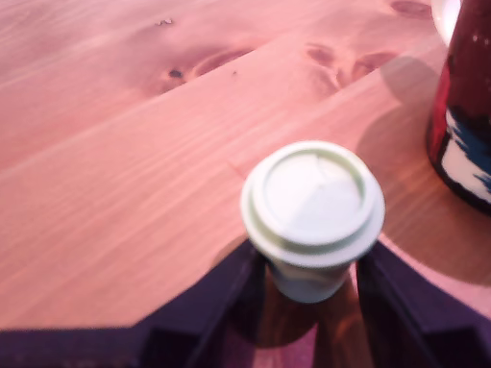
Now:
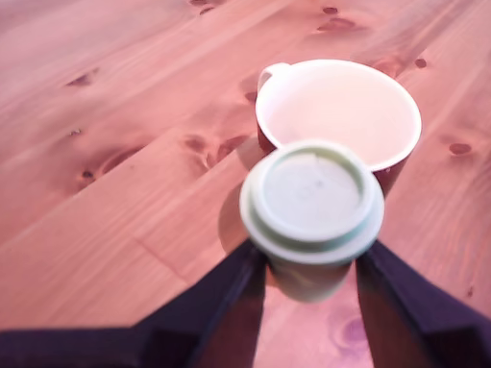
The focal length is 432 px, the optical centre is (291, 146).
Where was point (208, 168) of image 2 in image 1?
[338, 88]
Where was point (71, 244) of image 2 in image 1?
[145, 159]
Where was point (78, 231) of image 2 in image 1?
[156, 143]
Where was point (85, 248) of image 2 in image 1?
[164, 168]
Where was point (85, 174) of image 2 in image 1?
[172, 73]
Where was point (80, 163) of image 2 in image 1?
[167, 60]
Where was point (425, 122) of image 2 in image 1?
out of view
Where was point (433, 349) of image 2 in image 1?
on the gripper
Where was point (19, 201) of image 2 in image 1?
[84, 94]
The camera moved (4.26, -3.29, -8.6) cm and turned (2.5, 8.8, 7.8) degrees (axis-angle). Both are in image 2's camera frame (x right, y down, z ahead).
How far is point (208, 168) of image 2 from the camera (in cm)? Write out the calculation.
Same point in image 1: (338, 88)
Lens distortion: small
Without the rotation = (338, 88) rotated by (-2.5, -8.8, -7.8) degrees = (265, 106)
Disparity in y = 106 - 168 = -62 px
Pixels from centre = 106 - 146 = -40 px
Depth = (focal length * move down - pixels from centre * move ahead) / disparity = (432 * (-3.29) - (-40) * (-8.6)) / (-62) = (-1421.28 - 344) / (-62) = -1765.28 / (-62) = 28.5 cm
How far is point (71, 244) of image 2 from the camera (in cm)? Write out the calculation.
Same point in image 1: (145, 159)
Lens distortion: small
Without the rotation = (145, 159) rotated by (-2.5, -8.8, -7.8) degrees = (71, 205)
Disparity in y = 205 - 244 = -39 px
Pixels from centre = 205 - 146 = 59 px
Depth = (focal length * move down - pixels from centre * move ahead) / disparity = (432 * (-3.29) - 59 * (-8.6)) / (-39) = (-1421.28 - (-507.4)) / (-39) = -913.88 / (-39) = 23.4 cm
